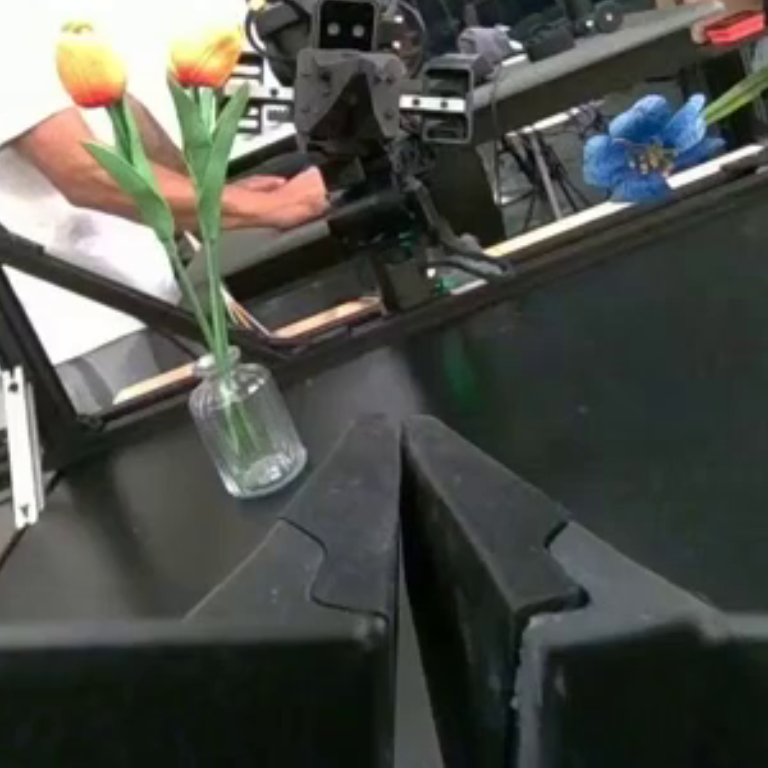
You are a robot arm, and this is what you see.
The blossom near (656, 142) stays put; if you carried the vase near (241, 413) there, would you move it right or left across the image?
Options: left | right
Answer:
right
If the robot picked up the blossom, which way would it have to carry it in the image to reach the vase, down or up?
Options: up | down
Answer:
down
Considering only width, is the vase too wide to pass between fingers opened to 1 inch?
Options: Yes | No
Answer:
Yes
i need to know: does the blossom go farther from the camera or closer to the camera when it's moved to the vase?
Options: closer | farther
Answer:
farther
